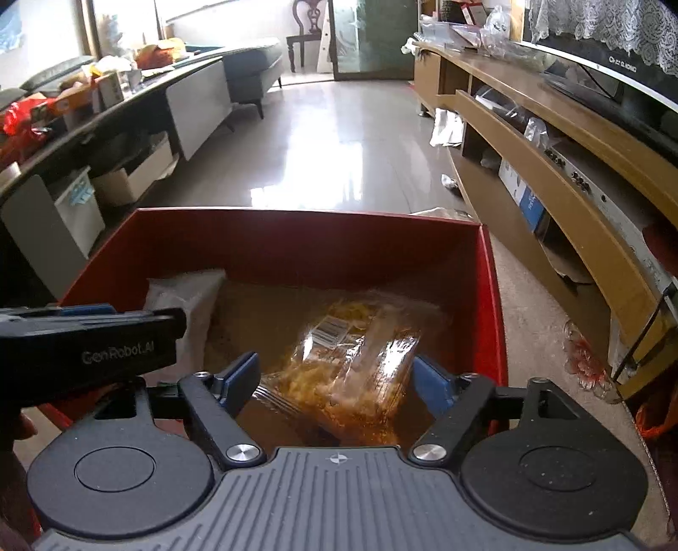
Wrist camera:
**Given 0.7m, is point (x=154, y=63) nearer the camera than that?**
no

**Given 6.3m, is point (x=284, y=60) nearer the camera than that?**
yes

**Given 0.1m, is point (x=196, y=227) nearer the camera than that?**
no

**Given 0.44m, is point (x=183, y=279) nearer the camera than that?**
yes

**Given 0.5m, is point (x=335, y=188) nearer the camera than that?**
no

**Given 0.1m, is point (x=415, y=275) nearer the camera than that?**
no

